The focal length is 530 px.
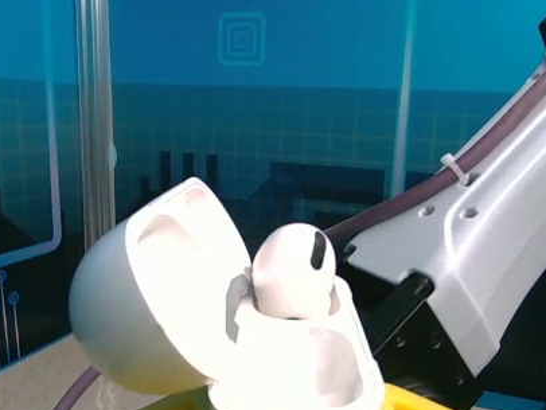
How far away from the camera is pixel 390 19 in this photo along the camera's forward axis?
0.703 metres

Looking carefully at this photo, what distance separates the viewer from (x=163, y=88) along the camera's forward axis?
2.771ft

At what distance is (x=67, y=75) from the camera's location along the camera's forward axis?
2.762 feet

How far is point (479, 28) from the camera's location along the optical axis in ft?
2.180

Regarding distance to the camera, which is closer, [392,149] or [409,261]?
[409,261]

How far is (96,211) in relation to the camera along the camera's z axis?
0.898 meters

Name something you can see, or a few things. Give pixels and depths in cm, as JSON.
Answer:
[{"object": "seated bud", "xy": [291, 268], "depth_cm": 8.2}, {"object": "lid", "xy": [147, 307], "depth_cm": 5.5}, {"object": "case", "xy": [288, 399], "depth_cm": 5.8}]

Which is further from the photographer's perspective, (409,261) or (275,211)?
(275,211)

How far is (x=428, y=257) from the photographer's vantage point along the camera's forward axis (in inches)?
7.60

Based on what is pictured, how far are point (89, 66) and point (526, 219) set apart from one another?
0.795 meters

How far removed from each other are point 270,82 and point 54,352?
0.521 metres

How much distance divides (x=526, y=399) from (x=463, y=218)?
0.628m

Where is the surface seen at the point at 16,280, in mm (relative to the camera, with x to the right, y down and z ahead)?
(-381, 112, 781)

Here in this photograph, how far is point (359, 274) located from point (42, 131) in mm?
724

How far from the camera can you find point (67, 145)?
853mm

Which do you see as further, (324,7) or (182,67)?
(182,67)

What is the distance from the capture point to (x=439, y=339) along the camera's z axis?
7.20 inches

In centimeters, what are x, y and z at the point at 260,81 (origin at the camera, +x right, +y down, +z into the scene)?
(-1.9, -18.3, 78.4)
